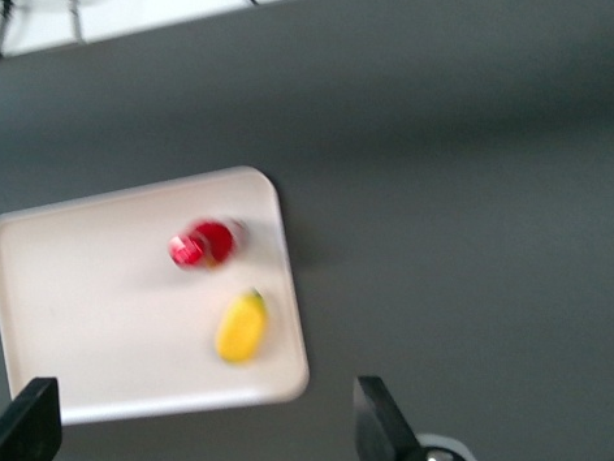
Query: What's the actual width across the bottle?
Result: Maybe 5.0 cm.
